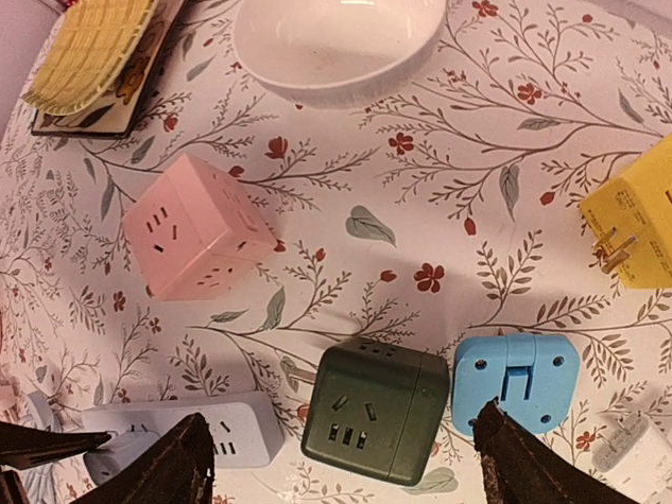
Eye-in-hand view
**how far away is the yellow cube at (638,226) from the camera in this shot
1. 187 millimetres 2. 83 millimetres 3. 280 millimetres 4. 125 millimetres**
4

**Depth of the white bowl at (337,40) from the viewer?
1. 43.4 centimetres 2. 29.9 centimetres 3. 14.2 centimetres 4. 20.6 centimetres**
4

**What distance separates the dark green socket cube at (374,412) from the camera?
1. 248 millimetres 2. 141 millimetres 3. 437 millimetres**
2

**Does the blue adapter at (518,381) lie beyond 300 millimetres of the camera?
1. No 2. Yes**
1

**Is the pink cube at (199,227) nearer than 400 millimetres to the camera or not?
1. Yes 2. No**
1

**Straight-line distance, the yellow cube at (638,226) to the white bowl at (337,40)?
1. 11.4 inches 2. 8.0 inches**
2

